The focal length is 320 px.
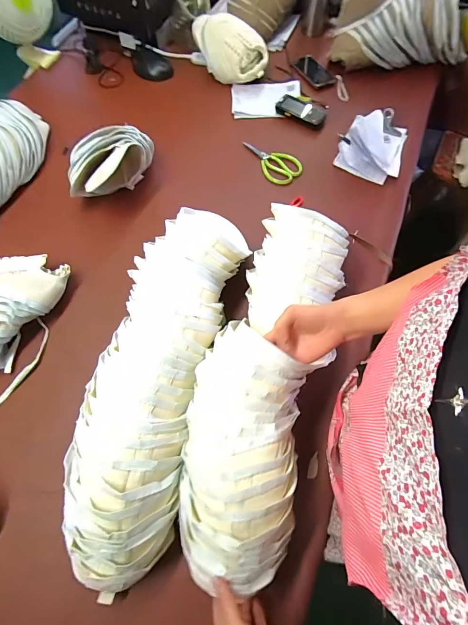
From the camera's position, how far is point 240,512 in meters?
0.432

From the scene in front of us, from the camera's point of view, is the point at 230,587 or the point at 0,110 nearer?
the point at 230,587

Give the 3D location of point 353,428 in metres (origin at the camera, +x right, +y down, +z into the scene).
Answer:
(0.146, 0.141, 0.392)

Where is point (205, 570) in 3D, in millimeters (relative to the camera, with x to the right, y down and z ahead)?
(-38, 355, 447)

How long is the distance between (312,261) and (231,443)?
0.343 meters

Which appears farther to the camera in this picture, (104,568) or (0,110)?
(0,110)

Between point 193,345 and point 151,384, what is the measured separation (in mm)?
93

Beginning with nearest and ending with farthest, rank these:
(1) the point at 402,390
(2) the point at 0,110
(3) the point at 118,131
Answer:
(1) the point at 402,390, (3) the point at 118,131, (2) the point at 0,110

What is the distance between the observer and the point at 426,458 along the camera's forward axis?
21.3 centimetres

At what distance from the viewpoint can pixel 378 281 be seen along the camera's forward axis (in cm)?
74.9

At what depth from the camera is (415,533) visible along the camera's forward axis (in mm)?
208

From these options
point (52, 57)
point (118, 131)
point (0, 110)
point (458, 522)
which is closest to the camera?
point (458, 522)

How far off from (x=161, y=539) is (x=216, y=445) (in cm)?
17.1

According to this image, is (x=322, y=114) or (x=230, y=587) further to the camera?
(x=322, y=114)

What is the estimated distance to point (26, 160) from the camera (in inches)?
31.53

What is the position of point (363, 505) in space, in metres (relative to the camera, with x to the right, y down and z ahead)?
(0.124, 0.182, 0.304)

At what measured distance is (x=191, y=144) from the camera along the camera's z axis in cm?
96.4

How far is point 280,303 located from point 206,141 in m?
0.649

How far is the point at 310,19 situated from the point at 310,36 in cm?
4.1

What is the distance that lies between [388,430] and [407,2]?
117.2cm

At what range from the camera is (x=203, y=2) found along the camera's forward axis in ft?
3.361

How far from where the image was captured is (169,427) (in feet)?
1.641

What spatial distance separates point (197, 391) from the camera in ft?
1.737
